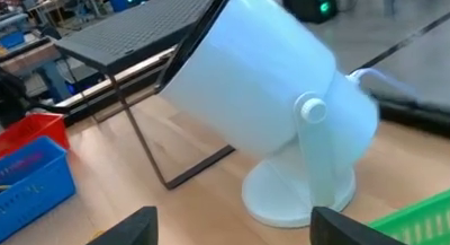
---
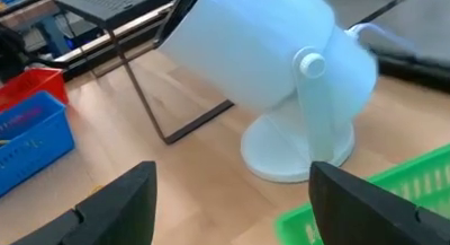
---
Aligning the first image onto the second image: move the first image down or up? up
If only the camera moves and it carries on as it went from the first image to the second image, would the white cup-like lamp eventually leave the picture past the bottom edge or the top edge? the top edge
